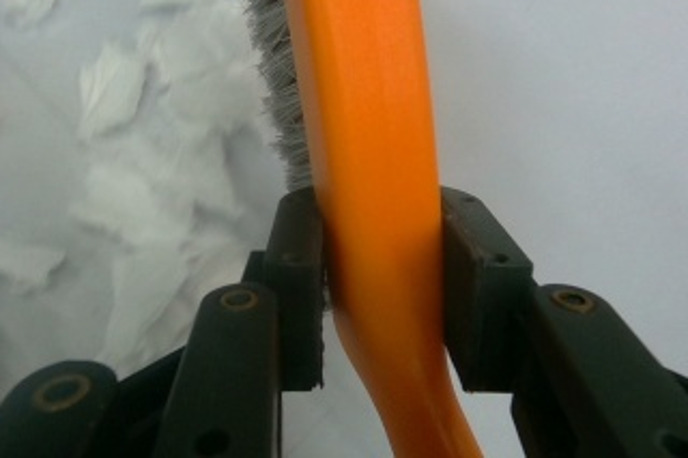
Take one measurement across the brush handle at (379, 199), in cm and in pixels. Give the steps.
Physical span ~ 2.3 cm
Endpoints: (320, 208), (439, 191)
Span in the image = sqrt((439 - 320)**2 + (208 - 191)**2) = 120 px
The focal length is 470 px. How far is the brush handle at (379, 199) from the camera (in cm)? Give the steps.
Distance = focal length * physical span / span in the image = 470 * 2.3 / 120 = 9.0 cm
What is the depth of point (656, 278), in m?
0.207
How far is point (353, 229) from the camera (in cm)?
8.6
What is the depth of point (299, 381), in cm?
7.7
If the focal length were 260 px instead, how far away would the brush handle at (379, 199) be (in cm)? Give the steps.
Distance = focal length * physical span / span in the image = 260 * 2.3 / 120 = 5.0 cm
